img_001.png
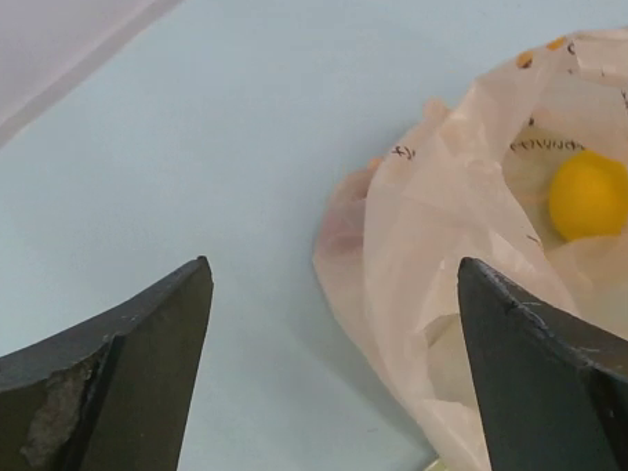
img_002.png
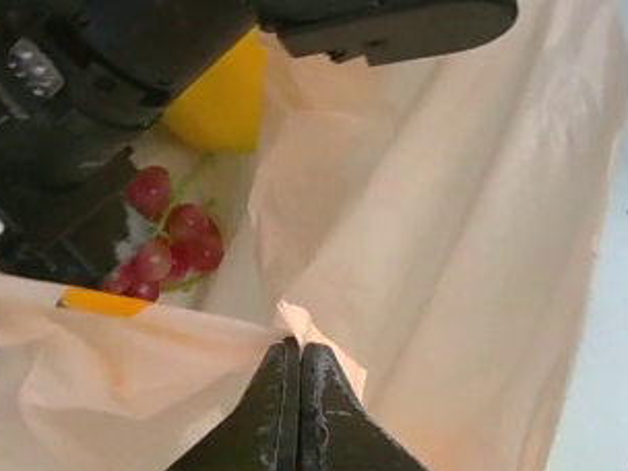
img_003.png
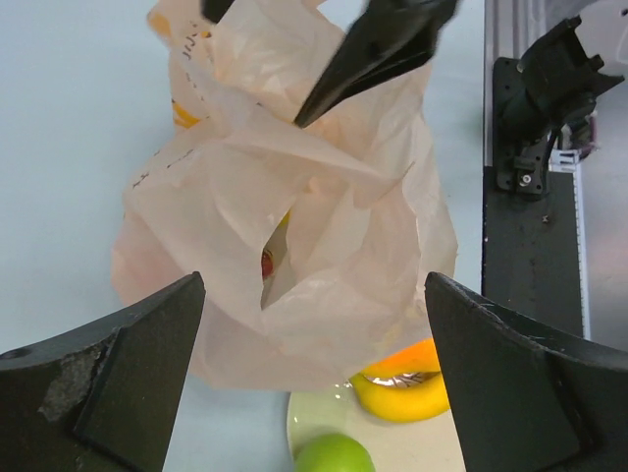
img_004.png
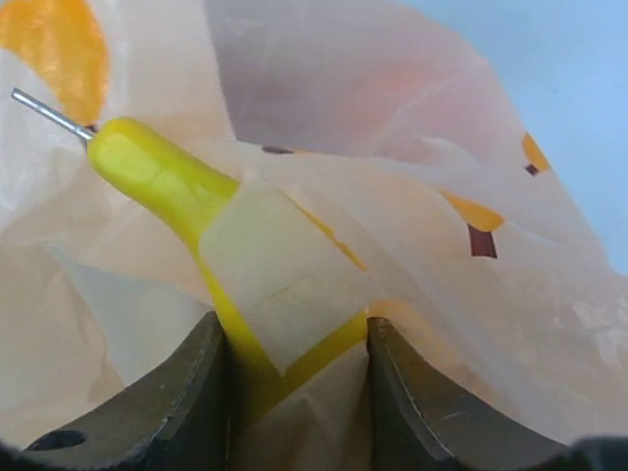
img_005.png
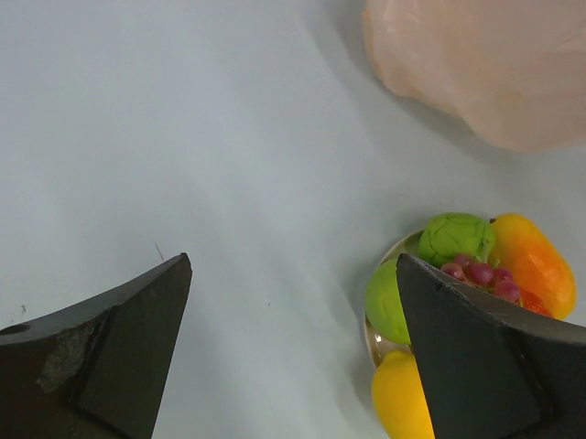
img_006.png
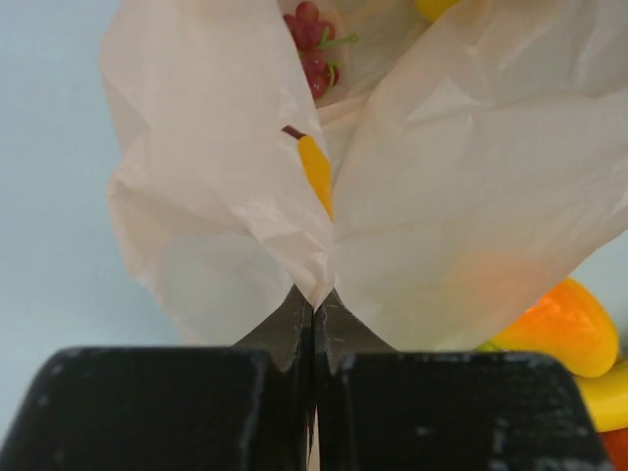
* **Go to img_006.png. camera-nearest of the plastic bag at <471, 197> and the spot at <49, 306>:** plastic bag at <471, 197>
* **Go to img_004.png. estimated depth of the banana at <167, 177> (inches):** 5.1
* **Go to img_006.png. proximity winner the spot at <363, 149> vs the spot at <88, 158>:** spot at <363, 149>
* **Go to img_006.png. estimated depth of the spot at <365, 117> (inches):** 11.2
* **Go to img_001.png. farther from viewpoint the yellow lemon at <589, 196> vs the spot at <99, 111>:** spot at <99, 111>
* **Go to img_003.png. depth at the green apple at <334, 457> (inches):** 13.3
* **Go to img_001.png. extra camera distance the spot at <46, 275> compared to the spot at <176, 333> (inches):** 14.6
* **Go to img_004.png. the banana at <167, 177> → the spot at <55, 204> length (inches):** 2.0
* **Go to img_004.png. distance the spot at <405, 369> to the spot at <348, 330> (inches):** 0.9
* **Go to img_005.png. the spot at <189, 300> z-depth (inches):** 14.3
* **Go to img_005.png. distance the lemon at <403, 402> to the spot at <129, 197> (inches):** 13.1
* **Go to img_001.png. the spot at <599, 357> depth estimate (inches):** 3.2
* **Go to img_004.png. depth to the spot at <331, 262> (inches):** 5.1
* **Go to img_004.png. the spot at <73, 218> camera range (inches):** 6.5
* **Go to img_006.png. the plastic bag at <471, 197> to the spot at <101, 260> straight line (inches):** 12.1
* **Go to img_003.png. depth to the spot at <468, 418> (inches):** 4.3
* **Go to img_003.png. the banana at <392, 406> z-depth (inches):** 14.8
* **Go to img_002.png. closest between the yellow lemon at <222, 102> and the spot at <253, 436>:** spot at <253, 436>
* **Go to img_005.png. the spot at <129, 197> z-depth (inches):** 15.0
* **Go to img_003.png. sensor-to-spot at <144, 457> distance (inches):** 3.9
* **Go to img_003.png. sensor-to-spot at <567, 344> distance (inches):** 3.1
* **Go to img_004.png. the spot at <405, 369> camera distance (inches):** 4.2
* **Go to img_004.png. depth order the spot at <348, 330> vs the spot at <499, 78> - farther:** spot at <499, 78>
